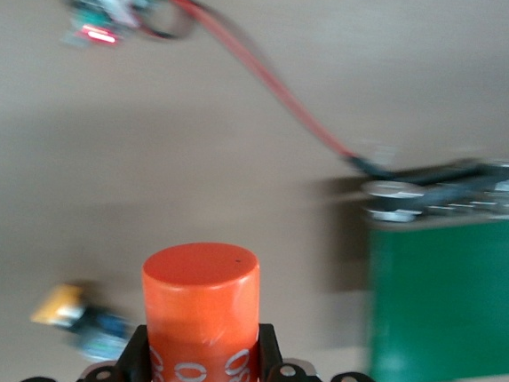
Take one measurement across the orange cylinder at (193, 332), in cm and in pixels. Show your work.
True span ~ 4.3 cm
Edges: (147, 332), (258, 332)
Span in pixels = 258 - 147 = 111 px
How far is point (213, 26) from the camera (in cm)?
23.8
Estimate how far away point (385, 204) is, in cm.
22.6
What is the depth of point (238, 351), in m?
0.130
